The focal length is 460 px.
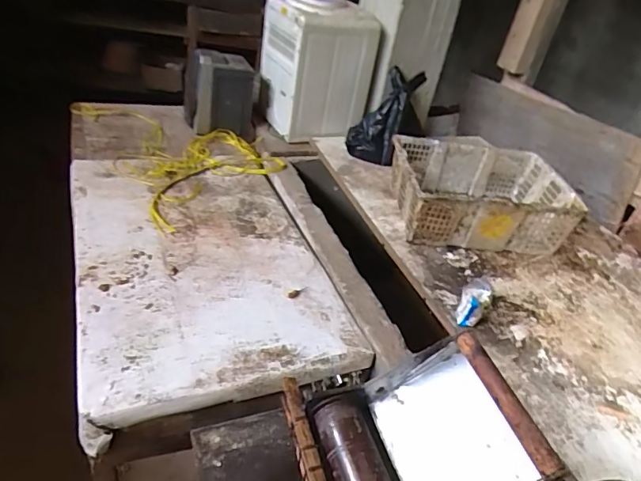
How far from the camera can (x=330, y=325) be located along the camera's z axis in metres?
0.99

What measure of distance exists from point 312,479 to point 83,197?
103.1 cm

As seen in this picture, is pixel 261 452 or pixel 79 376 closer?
pixel 261 452

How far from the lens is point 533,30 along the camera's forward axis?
1693mm

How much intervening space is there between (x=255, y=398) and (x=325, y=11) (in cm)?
122.2

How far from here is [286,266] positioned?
44.43 inches

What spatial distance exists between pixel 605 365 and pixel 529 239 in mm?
383

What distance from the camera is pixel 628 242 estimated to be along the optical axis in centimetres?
142.0

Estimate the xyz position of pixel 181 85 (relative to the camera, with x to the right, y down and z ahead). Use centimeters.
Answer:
(-76.2, -85.3, 252.9)

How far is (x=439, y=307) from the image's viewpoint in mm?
1054

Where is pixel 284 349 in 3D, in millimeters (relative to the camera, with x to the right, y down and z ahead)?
(-72, 216, 917)

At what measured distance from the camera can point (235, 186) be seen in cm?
139.6

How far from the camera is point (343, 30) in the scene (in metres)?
1.51

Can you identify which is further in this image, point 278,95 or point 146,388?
point 278,95

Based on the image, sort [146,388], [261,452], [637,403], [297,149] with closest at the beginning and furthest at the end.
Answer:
[261,452], [146,388], [637,403], [297,149]

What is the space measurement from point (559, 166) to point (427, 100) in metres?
0.54

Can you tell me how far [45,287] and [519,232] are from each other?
179.4 cm

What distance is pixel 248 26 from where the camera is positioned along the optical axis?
253.3cm

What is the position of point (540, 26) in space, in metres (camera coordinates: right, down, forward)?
(0.821, -0.797, 1.717)

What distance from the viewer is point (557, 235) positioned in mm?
1249

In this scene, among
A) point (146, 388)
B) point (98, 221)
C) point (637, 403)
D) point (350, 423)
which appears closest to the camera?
point (350, 423)

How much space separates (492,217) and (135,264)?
0.89m
